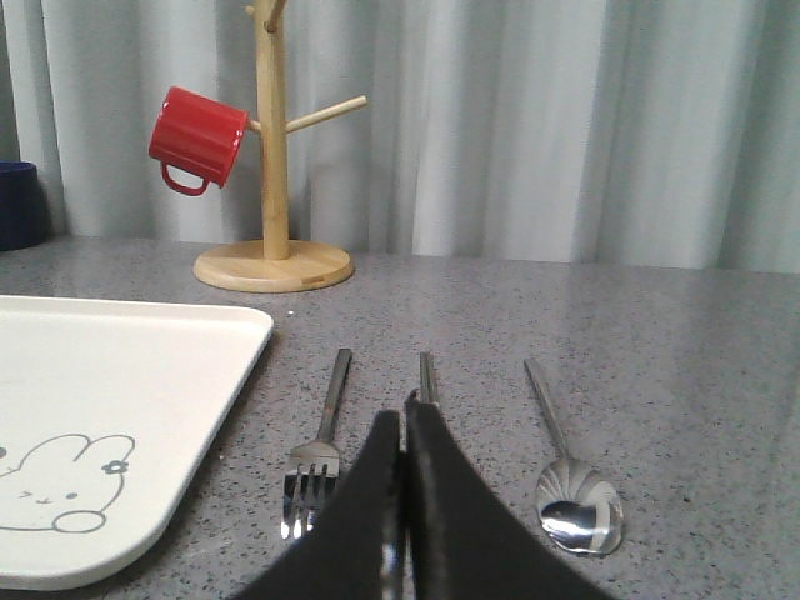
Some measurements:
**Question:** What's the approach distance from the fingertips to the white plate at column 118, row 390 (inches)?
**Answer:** 8.5 in

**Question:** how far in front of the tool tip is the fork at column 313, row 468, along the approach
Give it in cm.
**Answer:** 13.3 cm

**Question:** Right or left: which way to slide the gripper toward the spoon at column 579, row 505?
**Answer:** right

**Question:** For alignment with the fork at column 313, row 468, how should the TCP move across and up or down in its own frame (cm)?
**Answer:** left: 4.1 cm; down: 10.3 cm

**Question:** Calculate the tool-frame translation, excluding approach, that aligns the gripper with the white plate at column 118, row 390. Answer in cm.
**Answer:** left: 16.5 cm; down: 11.2 cm

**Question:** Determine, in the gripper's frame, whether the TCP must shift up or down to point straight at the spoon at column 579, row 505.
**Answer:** down

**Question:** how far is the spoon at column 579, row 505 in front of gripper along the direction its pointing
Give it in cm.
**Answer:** 12.6 cm

